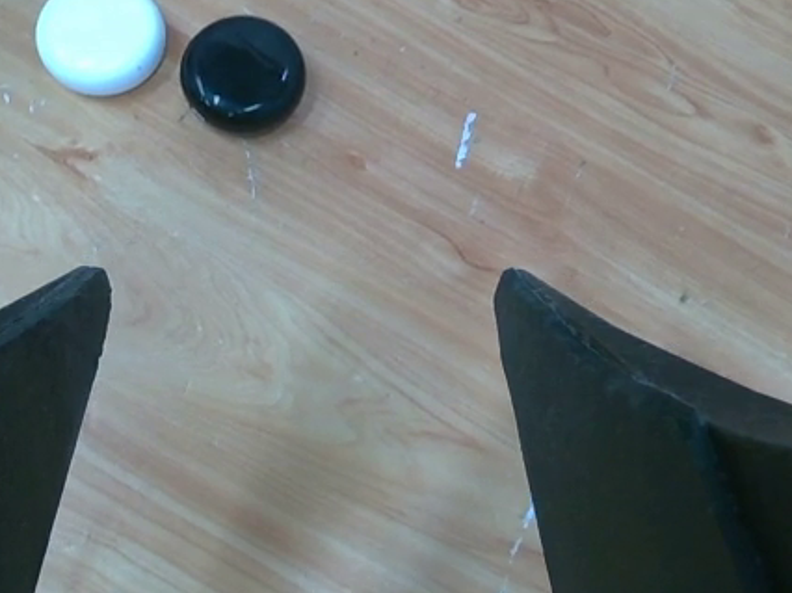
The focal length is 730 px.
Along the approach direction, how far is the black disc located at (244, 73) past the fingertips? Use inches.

It's 5.3 inches.

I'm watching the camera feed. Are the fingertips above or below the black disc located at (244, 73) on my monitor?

The fingertips appear below the black disc located at (244, 73) in the camera image.

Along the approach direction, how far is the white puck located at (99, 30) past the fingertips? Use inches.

It's 5.8 inches.

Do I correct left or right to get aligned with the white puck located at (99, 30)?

Pretty sure it's left.

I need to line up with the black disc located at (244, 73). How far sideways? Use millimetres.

Best guess: 27 millimetres to the left.

